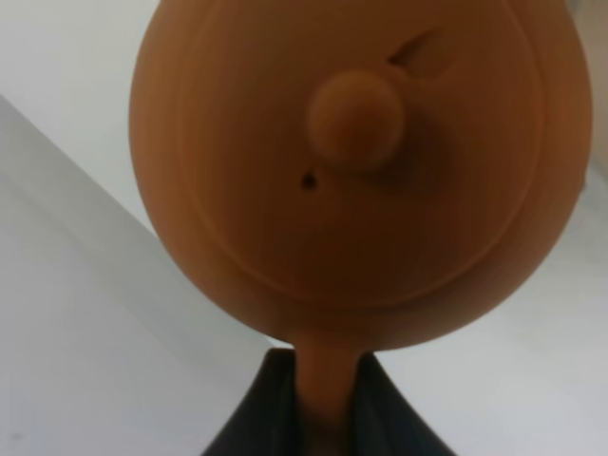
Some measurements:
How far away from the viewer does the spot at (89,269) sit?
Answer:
34.1 cm
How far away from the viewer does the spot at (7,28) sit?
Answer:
27.6 cm
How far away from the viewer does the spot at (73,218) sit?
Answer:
34.8 cm
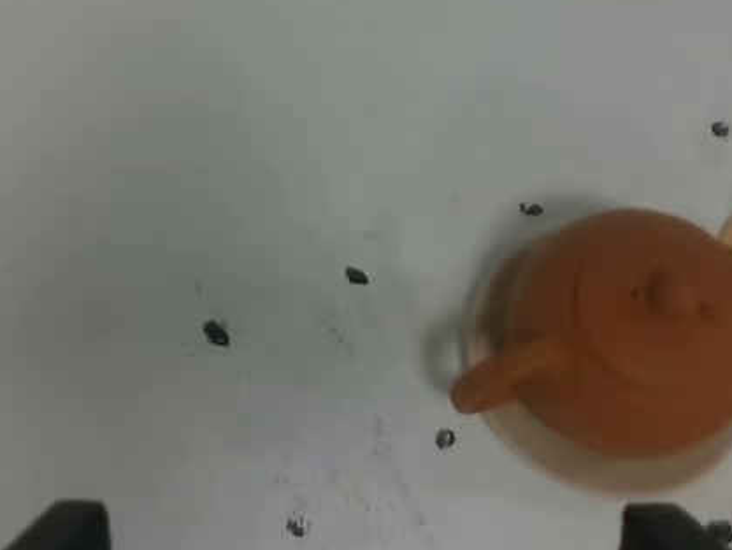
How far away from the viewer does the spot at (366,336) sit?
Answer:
41.2 cm
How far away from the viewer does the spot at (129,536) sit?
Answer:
37.6 cm
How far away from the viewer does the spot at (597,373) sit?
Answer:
34.9 cm
